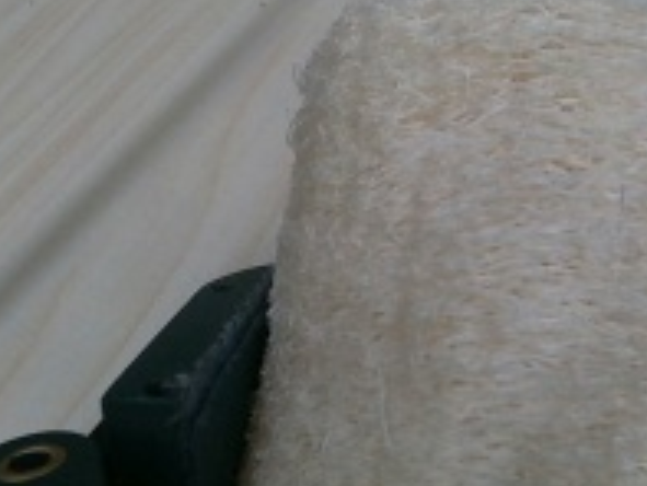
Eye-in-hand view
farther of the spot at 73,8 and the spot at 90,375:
the spot at 73,8
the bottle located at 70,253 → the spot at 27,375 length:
no bottle in view
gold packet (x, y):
can't see any gold packet
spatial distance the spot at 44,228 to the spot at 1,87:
2.0 inches
